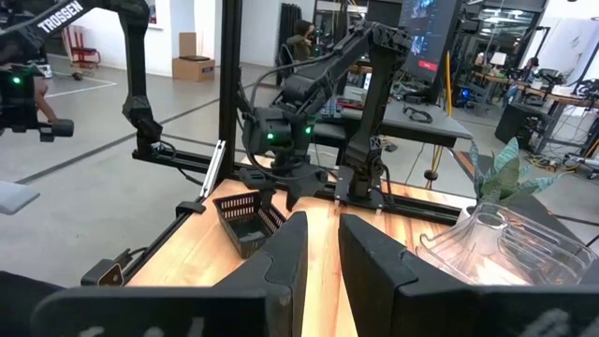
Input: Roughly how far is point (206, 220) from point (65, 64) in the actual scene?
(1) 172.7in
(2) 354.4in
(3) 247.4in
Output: 3
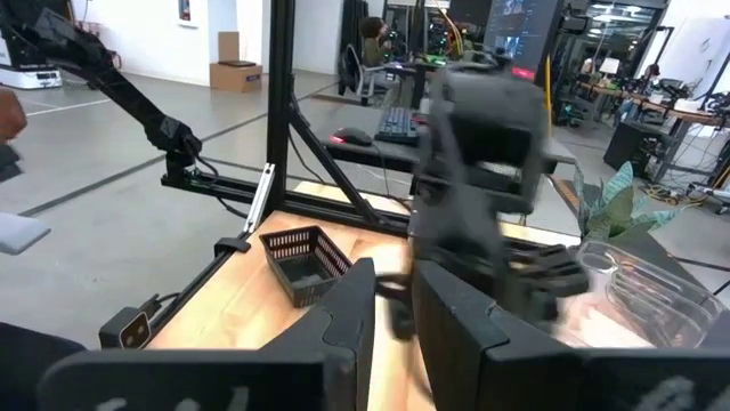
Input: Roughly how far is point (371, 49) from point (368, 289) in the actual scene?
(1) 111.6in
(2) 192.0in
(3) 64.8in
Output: 2
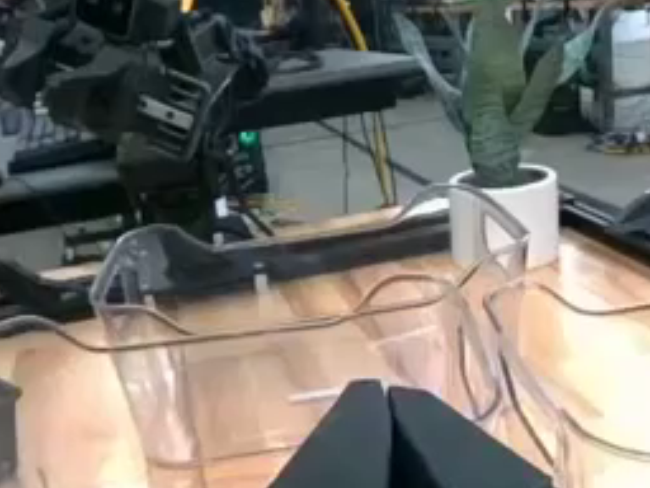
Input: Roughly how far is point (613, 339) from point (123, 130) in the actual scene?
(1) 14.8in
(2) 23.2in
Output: 1
